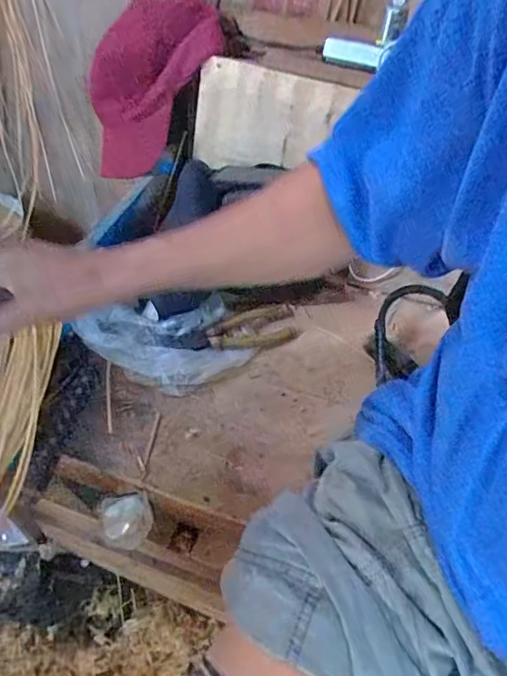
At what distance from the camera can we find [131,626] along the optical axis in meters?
0.65

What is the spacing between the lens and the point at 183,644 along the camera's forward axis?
63.2cm

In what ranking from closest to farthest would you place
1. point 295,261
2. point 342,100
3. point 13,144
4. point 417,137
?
point 417,137 < point 295,261 < point 342,100 < point 13,144

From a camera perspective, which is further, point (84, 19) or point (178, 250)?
point (84, 19)

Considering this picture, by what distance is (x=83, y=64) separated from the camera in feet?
2.85

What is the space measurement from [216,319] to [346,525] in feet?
1.05

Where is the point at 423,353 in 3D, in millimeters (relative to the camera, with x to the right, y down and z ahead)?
(212, 20, 639)

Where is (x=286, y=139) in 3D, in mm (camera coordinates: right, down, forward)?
(44, -269, 694)

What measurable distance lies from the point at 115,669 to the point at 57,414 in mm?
357

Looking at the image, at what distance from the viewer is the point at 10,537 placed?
73.4cm

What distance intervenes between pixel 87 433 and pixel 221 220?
28.1 cm

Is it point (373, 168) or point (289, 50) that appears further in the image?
point (289, 50)

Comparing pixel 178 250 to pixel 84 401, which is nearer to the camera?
pixel 178 250

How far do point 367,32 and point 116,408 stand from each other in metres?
0.61

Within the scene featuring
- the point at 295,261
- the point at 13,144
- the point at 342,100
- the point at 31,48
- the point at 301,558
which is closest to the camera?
the point at 301,558

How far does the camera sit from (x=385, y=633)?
13.13 inches

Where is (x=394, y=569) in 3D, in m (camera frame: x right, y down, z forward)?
(0.094, 0.155, 0.341)

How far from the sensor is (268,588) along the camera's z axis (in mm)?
355

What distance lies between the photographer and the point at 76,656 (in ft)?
2.13

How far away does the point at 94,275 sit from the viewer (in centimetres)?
37.9

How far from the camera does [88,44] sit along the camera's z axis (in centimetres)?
83.2

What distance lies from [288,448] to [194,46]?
0.54 metres

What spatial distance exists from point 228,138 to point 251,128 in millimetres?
35
